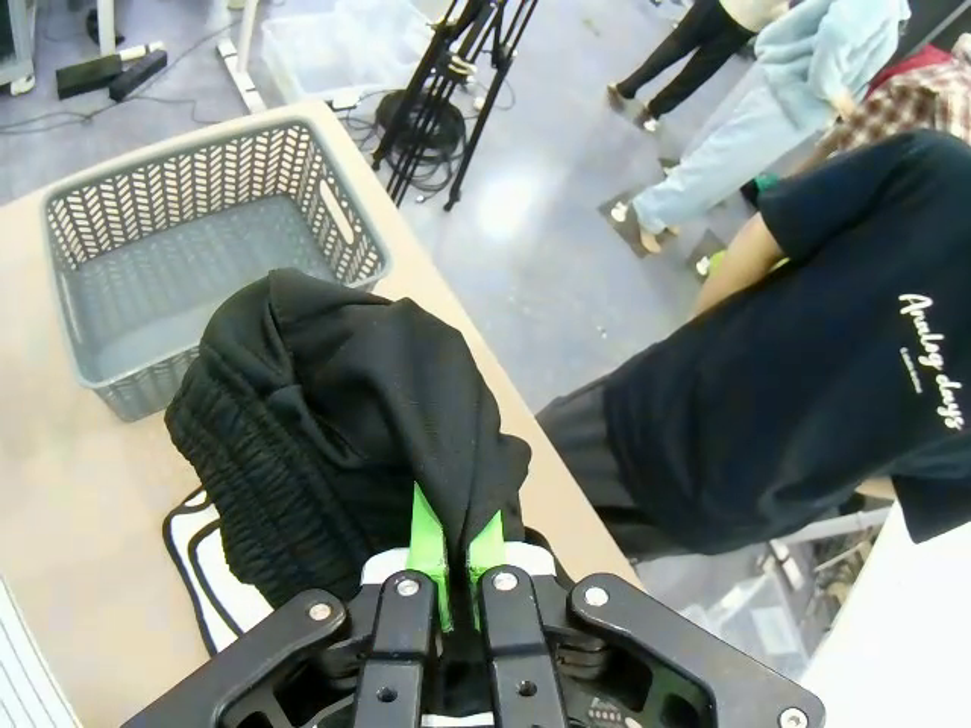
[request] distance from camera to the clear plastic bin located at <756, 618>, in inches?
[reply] 67.9
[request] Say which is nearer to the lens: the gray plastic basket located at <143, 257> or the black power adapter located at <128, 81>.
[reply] gray plastic basket
